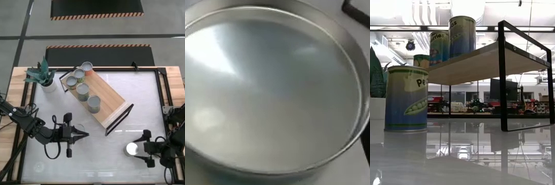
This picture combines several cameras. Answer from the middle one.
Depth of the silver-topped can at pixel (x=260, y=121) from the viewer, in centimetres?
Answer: Depth: 10cm.
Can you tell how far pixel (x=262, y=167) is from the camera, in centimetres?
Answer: About 9cm from the camera.
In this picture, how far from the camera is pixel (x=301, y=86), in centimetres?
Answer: I'd say 11cm.
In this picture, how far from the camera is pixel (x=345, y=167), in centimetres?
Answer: The camera is 19cm from pixel (x=345, y=167).
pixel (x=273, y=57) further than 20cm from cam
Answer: no
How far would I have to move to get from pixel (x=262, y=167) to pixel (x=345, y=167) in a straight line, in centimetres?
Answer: 11cm or so.
